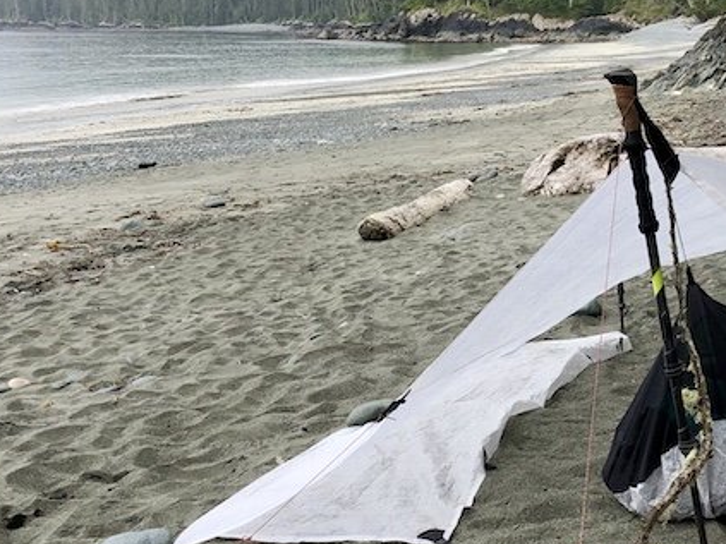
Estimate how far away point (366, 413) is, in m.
5.32
